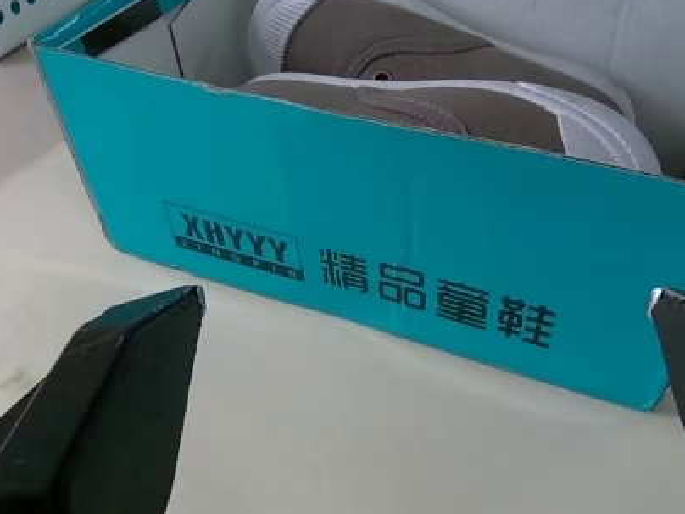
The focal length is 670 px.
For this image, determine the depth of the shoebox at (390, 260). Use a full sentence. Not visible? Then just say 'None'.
The image puts the shoebox at (390, 260) at a depth of 187 mm.

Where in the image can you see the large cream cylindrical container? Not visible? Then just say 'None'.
None

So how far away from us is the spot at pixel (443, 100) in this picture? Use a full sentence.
The estimated depth of the spot at pixel (443, 100) from the camera is 204 mm.

